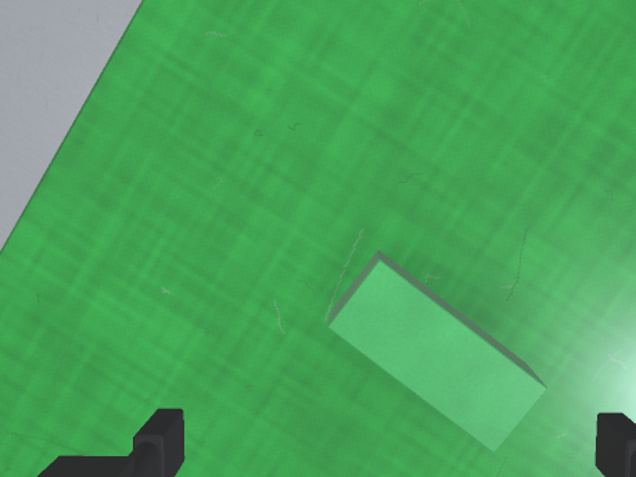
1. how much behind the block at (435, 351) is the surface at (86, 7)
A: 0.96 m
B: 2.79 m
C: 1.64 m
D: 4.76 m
A: 0.96 m
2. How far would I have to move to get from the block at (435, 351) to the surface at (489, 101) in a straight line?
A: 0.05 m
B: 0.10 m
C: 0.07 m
B: 0.10 m
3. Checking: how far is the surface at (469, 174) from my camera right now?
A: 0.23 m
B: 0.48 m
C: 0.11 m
A: 0.23 m
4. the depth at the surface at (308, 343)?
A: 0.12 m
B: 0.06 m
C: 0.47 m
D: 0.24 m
D: 0.24 m
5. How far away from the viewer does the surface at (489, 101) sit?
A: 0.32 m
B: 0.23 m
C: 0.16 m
B: 0.23 m
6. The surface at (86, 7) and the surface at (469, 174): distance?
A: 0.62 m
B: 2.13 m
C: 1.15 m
C: 1.15 m
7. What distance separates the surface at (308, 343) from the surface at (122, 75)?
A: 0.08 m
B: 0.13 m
B: 0.13 m
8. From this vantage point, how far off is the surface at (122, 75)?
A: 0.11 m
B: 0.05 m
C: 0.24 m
C: 0.24 m
